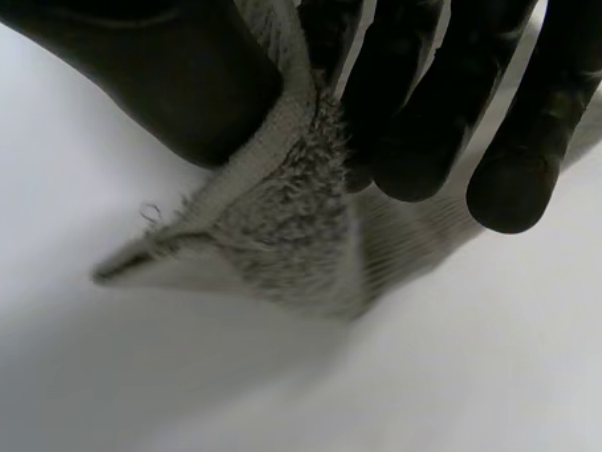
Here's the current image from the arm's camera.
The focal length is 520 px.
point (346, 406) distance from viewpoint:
21cm
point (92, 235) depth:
20cm
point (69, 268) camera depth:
19cm
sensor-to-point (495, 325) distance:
26cm
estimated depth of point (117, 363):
18cm
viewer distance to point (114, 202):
20cm
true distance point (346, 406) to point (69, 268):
12cm
